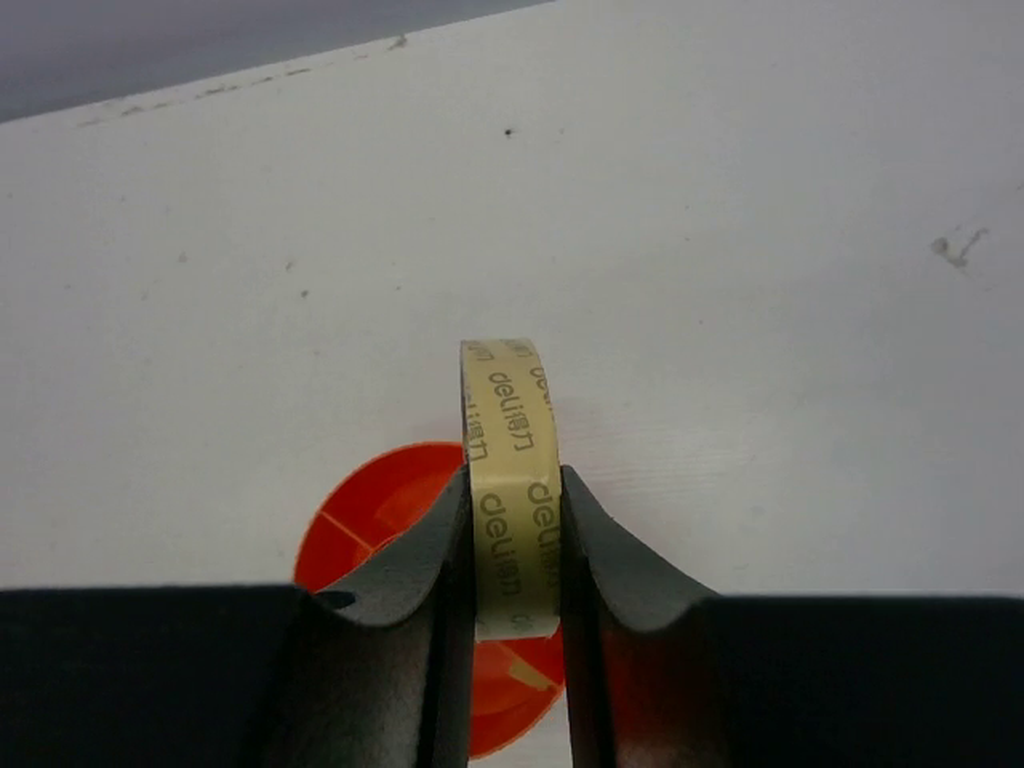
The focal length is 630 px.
Looking at this picture, how long is the cream tape roll seen at <512, 420> in cm? A rough figure will do. About 7 centimeters.
Is the cream tape roll seen at <512, 420>'s width bigger than 0.73 centimeters? Reply YES or NO. YES.
What depth would a depth sensor at the camera report for the cream tape roll seen at <512, 420> in cm? A rough figure will do. 13 centimeters from the camera.
